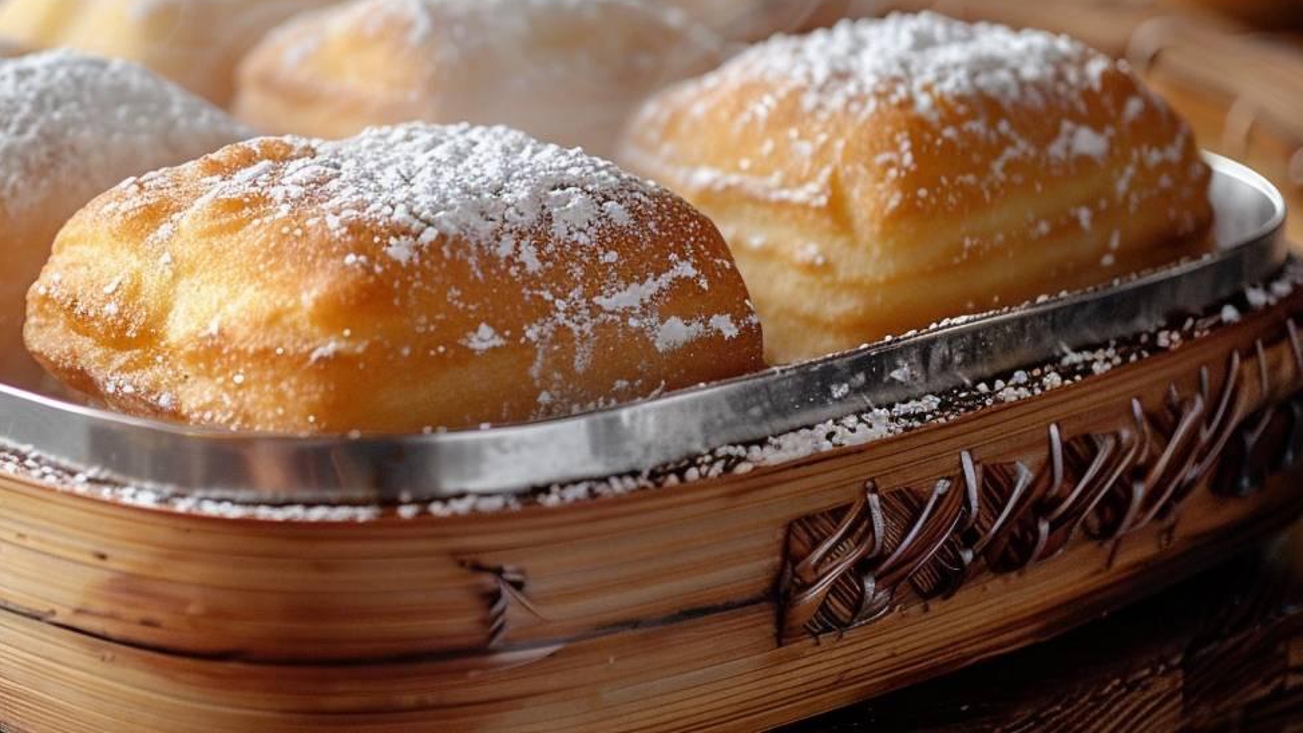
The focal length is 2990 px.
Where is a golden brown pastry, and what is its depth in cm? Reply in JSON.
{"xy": [387, 286], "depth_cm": 36.1}
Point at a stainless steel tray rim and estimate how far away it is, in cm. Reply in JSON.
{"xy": [533, 440], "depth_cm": 34.5}
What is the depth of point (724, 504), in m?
0.357
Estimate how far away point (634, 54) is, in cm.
48.8
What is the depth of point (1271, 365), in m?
0.422
